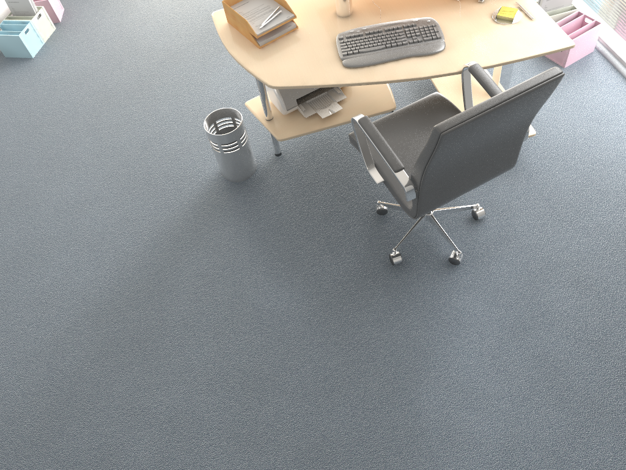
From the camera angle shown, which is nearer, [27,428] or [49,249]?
[27,428]

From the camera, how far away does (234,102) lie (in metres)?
3.49

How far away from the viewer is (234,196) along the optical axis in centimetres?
302

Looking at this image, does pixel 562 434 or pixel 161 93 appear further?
pixel 161 93

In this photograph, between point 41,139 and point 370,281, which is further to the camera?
point 41,139

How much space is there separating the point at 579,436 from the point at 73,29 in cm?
432

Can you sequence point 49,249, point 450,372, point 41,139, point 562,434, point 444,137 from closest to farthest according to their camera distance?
point 444,137, point 562,434, point 450,372, point 49,249, point 41,139

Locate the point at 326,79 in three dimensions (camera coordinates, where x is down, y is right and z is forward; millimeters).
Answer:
(-682, 58, 2376)

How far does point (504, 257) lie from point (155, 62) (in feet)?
8.96

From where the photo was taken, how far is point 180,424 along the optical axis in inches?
91.0

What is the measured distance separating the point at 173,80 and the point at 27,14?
1407 millimetres

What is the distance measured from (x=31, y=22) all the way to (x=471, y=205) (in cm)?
347

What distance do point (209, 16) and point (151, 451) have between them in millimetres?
3151

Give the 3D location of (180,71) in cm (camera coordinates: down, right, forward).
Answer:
(-113, -92, 375)

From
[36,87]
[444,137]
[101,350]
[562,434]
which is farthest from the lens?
[36,87]

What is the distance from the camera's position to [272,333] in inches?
98.7

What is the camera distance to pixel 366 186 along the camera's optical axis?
295 cm

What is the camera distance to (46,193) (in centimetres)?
322

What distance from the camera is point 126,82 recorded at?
3.75 m

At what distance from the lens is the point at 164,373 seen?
8.06 ft

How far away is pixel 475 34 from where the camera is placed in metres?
2.43

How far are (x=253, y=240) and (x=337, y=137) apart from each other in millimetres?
836

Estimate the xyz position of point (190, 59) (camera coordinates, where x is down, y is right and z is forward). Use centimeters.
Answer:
(-124, -86, 382)
